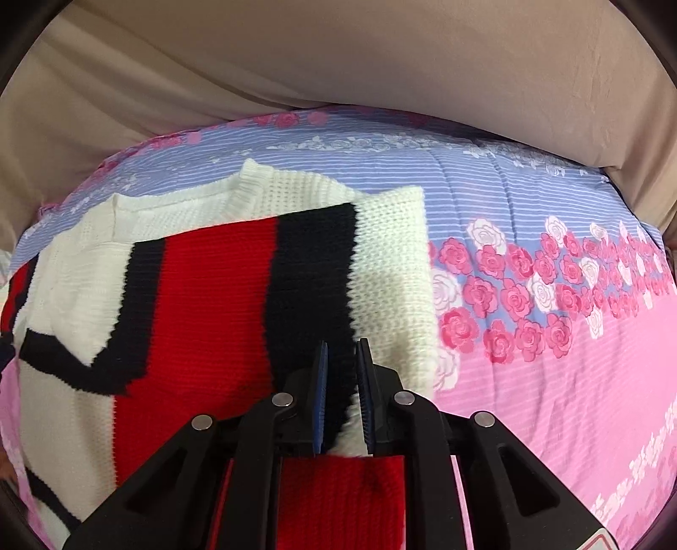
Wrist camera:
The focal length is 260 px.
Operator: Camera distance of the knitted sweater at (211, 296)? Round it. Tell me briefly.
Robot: Somewhere near 6 inches.
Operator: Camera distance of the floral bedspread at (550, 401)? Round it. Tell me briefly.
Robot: That's 5 inches.
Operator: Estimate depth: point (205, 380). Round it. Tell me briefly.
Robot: Close to 5 inches.
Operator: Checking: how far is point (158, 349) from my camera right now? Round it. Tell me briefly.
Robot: It's roughly 6 inches from the lens.
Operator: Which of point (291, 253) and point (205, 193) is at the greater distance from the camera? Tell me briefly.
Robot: Point (205, 193) lies farther out.
